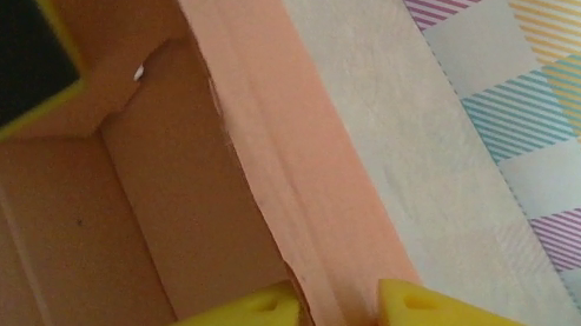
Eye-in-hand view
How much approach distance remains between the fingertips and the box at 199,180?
Looks like 6.0 cm.
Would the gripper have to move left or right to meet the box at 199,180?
Confirmed: left.
